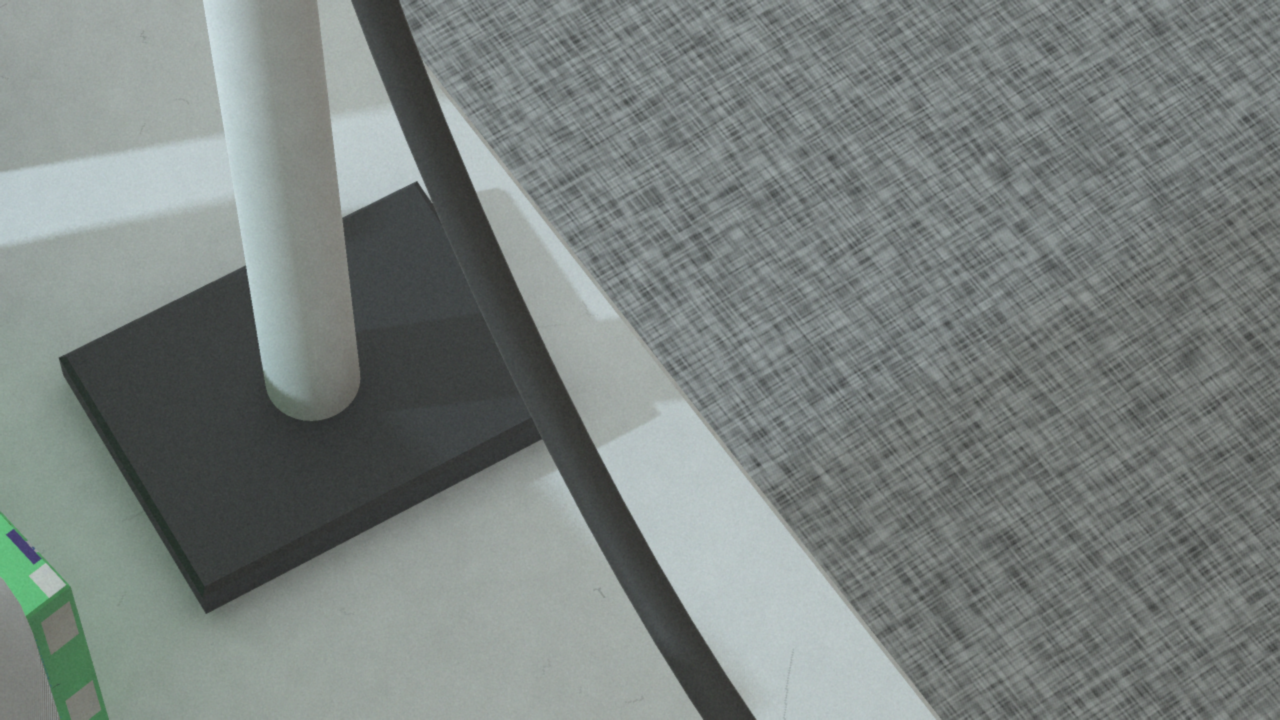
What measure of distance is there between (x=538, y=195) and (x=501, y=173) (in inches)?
35.39

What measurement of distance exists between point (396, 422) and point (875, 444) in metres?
0.906

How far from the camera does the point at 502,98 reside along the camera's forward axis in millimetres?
2068

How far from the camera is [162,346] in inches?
42.82

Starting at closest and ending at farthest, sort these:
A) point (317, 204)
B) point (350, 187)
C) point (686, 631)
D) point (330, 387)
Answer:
point (686, 631), point (317, 204), point (330, 387), point (350, 187)

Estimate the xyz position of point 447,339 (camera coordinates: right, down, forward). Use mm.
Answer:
(-58, -6, 1090)

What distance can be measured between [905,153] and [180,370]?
1019mm

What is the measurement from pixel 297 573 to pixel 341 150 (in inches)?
5.89

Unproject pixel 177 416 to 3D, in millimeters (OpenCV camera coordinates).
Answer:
(-139, 17, 1076)

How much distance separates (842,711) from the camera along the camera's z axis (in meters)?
1.047

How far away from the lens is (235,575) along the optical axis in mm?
1051

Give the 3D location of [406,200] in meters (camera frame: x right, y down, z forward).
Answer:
(-0.073, -0.050, 1.114)

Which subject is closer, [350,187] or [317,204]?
[317,204]

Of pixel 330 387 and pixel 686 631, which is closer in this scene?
pixel 686 631

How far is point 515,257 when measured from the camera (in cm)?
112.2

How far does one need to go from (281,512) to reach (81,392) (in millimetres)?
75

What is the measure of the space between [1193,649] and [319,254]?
99.7 centimetres

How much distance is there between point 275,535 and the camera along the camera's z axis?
1.057 meters

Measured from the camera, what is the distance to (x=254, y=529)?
3.469 ft

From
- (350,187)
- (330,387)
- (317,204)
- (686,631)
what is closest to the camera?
(686,631)

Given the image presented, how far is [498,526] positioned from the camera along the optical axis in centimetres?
107.6

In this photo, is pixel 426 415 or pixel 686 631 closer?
pixel 686 631

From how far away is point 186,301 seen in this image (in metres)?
1.096
